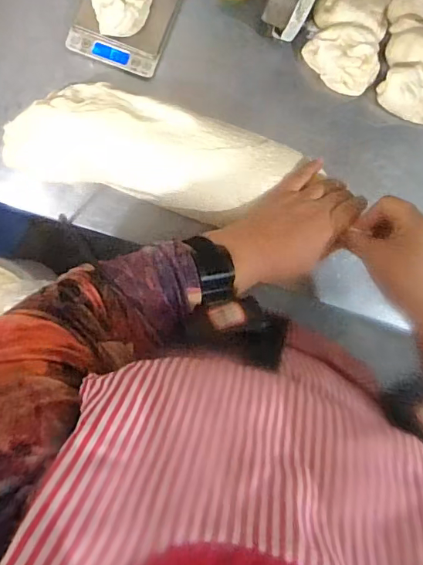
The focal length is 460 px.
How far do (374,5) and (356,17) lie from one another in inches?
0.97

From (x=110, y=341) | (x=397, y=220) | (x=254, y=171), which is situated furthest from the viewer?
(x=254, y=171)

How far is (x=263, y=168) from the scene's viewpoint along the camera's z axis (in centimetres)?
46.1

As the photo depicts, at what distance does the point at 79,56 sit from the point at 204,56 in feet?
0.48

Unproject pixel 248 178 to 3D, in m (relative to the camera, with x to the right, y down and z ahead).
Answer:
(0.037, -0.108, 0.458)

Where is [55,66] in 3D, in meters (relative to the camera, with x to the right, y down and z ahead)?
(-0.177, -0.246, 0.479)

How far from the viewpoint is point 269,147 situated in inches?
18.51

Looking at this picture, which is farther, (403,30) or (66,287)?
(403,30)

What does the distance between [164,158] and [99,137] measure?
6.9 centimetres

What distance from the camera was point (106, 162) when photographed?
1.516 feet

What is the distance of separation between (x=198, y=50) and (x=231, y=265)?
27.5 centimetres

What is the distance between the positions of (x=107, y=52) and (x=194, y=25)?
107mm

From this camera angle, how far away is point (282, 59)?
1.712 feet

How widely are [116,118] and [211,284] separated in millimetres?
192

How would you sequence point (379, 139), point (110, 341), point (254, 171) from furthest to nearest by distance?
point (379, 139) → point (254, 171) → point (110, 341)

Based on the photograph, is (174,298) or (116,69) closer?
(174,298)

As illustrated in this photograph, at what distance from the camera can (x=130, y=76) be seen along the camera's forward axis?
495 millimetres

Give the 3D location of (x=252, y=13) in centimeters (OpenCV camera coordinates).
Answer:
(5.0, -32.1, 50.0)

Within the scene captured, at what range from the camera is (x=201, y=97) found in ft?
1.73

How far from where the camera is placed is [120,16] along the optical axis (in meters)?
0.42

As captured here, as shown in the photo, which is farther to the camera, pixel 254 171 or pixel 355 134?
pixel 355 134

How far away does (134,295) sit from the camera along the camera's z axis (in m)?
0.38

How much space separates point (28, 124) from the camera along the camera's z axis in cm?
44.6
